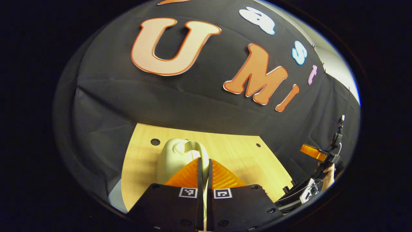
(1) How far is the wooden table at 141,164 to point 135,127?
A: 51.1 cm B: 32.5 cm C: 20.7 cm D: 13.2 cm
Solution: B
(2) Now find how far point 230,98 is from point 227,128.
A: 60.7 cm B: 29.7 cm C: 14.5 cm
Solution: B
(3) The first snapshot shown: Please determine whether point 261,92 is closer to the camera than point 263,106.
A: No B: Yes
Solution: B
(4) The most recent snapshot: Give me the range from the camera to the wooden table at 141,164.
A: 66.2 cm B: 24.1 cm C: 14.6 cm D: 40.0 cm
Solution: D
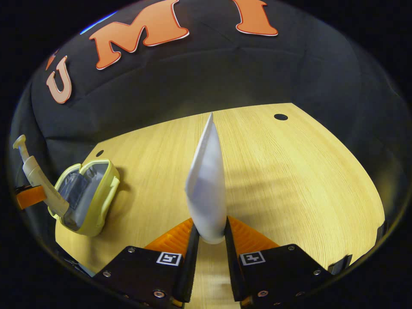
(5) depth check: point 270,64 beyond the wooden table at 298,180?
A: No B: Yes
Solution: B
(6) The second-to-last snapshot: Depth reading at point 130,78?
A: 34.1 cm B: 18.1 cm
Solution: A
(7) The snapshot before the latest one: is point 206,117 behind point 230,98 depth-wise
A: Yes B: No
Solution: A
